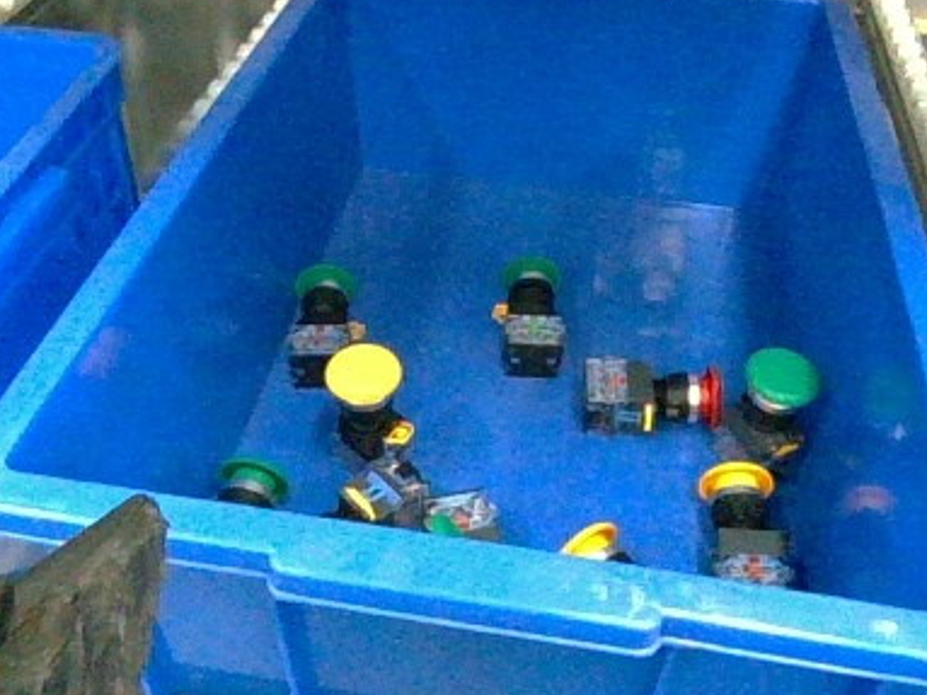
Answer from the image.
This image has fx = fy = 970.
- Are my fingertips within 6 inches of the source bin located at (422, 570)? Reply YES or NO.
- NO.
